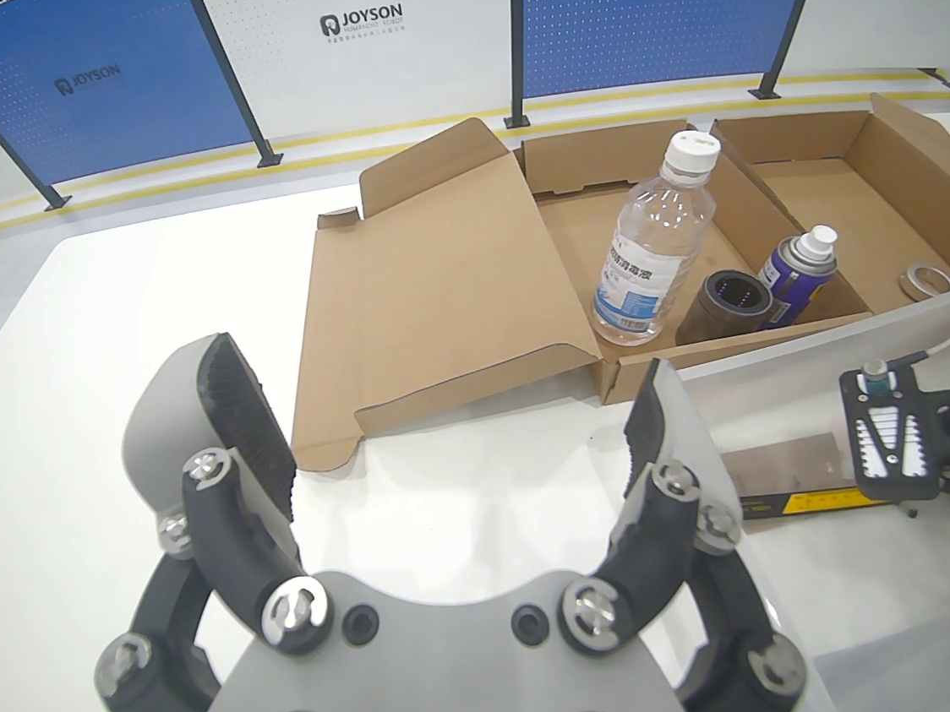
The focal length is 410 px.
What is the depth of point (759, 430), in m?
0.314
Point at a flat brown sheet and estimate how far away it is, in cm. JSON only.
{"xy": [783, 464], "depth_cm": 29.5}
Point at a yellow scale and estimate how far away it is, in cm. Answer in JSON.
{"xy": [808, 502], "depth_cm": 27.2}
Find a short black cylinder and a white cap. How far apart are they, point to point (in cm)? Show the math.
Short black cylinder: pixel (728, 308), depth ≈ 30.2 cm
White cap: pixel (693, 153), depth ≈ 24.2 cm
Difference across the image ≈ 11.1 cm
Depth difference = 30.2 − 24.2 = 6.0 cm
Total distance = √(difference across the image² + depth difference²) = √(11.1² + 6.0²) = 12.6 cm
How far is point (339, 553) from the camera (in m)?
0.301
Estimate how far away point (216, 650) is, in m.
0.268
